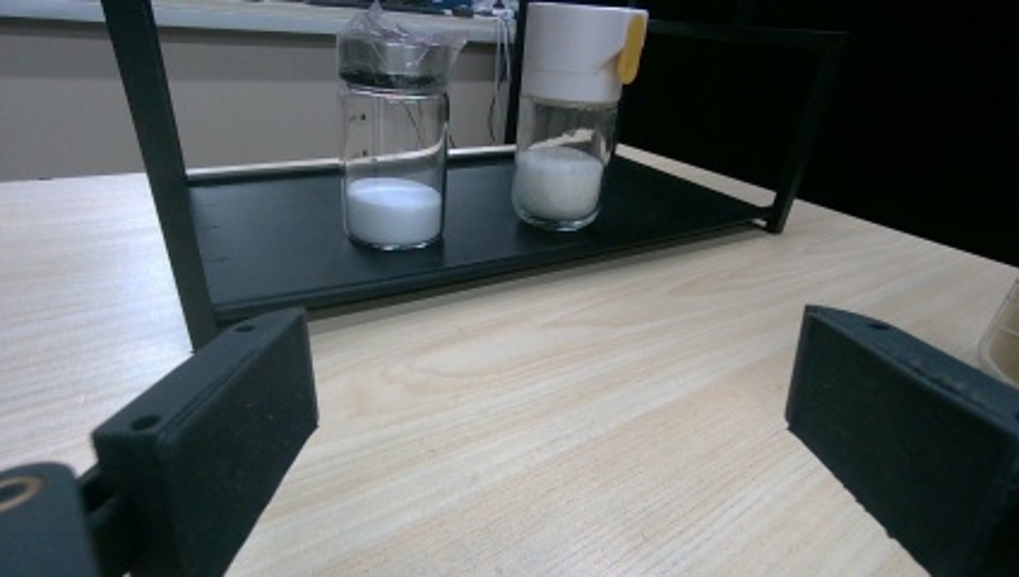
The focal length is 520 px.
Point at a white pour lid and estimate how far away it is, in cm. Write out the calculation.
Pixel: (582, 39)
Opposite edges: (524, 49), (639, 57)
Apparent span = √((639 − 524)² + (57 − 49)²) = 115 px
Actual span ≈ 6.4 cm
Distance = focal length × actual span / apparent span = 520 × 6.4 / 115 = 28.9 cm
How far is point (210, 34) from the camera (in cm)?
130.5
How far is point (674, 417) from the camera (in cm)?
20.1
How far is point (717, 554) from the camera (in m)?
0.15
